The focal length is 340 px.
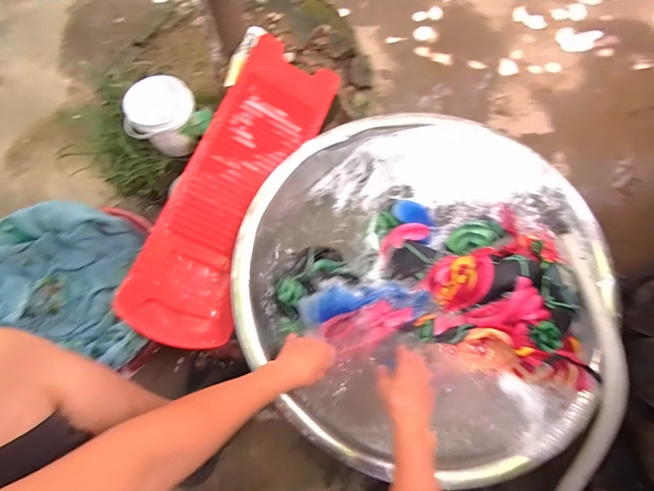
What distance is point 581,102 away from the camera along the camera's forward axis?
35.80 inches

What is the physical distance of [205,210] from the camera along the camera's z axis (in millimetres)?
633

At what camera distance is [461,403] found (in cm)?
56.2

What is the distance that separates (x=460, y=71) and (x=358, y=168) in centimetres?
49.1

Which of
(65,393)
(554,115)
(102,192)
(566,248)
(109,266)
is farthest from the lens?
(554,115)

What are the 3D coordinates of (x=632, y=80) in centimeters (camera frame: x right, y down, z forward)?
(82.7, -44.8, 92.3)

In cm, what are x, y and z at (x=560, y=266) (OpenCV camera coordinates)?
(40.1, 3.6, 58.6)

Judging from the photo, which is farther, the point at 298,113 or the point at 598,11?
the point at 598,11

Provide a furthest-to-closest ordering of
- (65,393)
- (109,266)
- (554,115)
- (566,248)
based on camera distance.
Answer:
(554,115) → (109,266) → (566,248) → (65,393)

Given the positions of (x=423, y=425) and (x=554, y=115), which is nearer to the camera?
(x=423, y=425)

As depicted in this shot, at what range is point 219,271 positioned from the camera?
0.63 m

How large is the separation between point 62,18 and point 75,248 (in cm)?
84.1

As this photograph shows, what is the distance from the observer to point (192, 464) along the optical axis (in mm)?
364

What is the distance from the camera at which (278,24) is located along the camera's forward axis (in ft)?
3.02

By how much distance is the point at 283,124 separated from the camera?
0.73m

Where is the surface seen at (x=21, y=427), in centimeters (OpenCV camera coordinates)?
(-27.5, 16.4, 30.6)

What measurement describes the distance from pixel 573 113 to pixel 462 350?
74.6cm

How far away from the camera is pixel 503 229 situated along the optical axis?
24.32 inches

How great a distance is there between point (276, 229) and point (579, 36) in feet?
3.26

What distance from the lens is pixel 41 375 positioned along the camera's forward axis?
13.63 inches

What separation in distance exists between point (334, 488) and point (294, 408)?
0.24 metres

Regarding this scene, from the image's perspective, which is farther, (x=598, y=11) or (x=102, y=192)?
(x=598, y=11)

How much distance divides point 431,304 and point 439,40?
789mm
